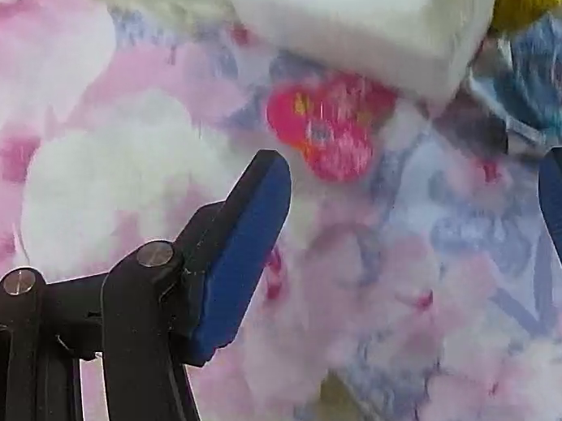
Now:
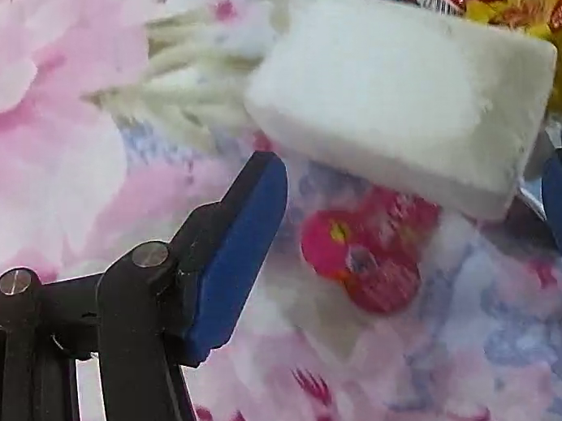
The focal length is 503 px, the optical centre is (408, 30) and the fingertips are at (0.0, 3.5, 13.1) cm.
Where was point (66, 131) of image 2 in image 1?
[62, 18]
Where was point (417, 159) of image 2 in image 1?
[374, 30]
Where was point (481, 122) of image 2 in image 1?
[432, 3]
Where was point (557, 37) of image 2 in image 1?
out of view
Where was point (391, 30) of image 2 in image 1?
out of view
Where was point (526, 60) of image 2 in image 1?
out of view
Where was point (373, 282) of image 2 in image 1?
[329, 152]
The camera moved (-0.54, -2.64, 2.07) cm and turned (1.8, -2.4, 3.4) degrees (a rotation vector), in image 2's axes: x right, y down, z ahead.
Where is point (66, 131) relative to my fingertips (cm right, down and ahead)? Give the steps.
Same point in image 1: (62, 18)
Lens distortion: too large to triangulate
Estimated depth ≈ 14.3 cm
Right of the camera ≈ -11.9 cm
Down from the camera ≈ 3.5 cm
Offset = (right, down, depth) − fingertips = (-11.9, 3.5, 14.3) − (0.0, 3.5, 13.1) = (-11.9, 0.0, 1.2) cm
Between the fingers? no
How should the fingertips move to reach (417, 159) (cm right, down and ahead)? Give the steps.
Same point in image 1: (374, 30)
Lens distortion: small
Without the rotation = (374, 30) rotated by (-1.8, 2.4, -3.4) degrees = (396, 47)
Shift in y = 47 − 159 = -112 px
Pixels from centre = 47 − 30 = 17 px
Depth = (focal length × move down − pixels from centre × move ahead) ÷ shift = (503 × (-2.64) − 17 × 2.07) ÷ (-112) = (-1327.92 − 35.19) ÷ (-112) = -1363.11 ÷ (-112) = 12.2 cm
Right of the camera = (x − centre x) × depth ÷ focal length = (417 − 408) × 12.2 ÷ 503 = 0.2 cm
Down from the camera = (y − centre y) × depth ÷ focal length = (159 − 30) × 12.2 ÷ 503 = 3.1 cm
Offset = (right, down, depth) − fingertips = (0.2, 3.1, 12.2) − (0.0, 3.5, 13.1) = (0.2, -0.4, -0.9) cm
Between the fingers? yes
